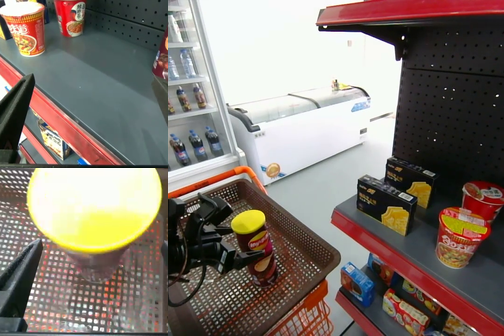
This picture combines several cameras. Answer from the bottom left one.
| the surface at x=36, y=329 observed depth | 25.5 cm. |
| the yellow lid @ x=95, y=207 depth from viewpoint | 7.6 cm. |
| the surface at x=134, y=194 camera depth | 7.5 cm. |
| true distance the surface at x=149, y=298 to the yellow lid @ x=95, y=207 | 23.2 cm. |
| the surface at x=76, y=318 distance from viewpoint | 25.6 cm. |
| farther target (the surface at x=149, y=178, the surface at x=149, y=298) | The surface at x=149, y=298. |
